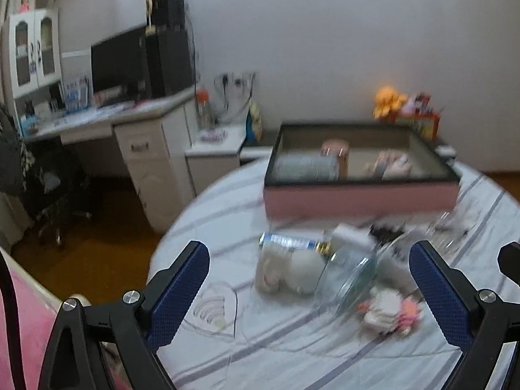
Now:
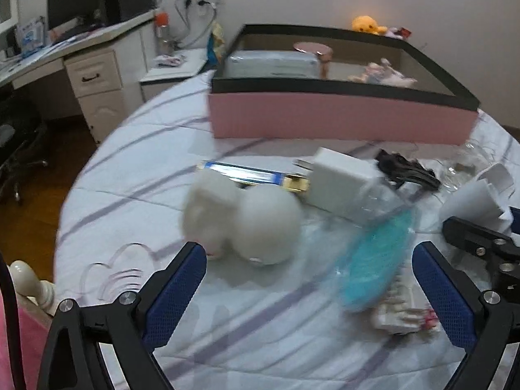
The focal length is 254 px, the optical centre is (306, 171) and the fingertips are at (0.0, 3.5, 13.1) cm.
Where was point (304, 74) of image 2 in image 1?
[328, 176]
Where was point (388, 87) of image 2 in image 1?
[386, 181]
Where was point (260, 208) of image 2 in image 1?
[301, 260]
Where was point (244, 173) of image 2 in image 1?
[291, 241]
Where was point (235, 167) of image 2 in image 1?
[285, 237]
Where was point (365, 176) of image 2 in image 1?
[363, 240]
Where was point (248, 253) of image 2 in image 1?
[294, 287]
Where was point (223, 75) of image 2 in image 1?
[272, 178]
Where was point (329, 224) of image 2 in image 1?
[342, 270]
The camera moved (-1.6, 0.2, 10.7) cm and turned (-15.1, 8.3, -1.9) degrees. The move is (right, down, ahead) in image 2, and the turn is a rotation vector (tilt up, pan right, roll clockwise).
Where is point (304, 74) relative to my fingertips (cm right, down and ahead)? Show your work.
In image 1: (328, 176)
Lens distortion: too large to triangulate
Depth by eye ≈ 21.8 cm
Right of the camera ≈ -0.2 cm
Down from the camera ≈ -8.8 cm
From the fingertips = (right, down, depth) − fingertips = (-0.2, -8.8, 21.8) − (0.0, 3.5, 13.1) = (-0.2, -12.3, 8.7) cm
Is that point where the fingertips would close? no
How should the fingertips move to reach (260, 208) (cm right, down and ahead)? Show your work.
In image 1: (301, 260)
Lens distortion: too large to triangulate
Depth by eye ≈ 12.6 cm
Right of the camera = (x − centre x) × depth ÷ focal length = (260 − 306) × 12.6 ÷ 254 = -2.3 cm
Down from the camera = (y − centre y) × depth ÷ focal length = (208 − 171) × 12.6 ÷ 254 = 1.8 cm
From the fingertips = (right, down, depth) − fingertips = (-2.3, 1.8, 12.6) − (0.0, 3.5, 13.1) = (-2.3, -1.7, -0.5) cm
Is that point where the fingertips would close? maybe
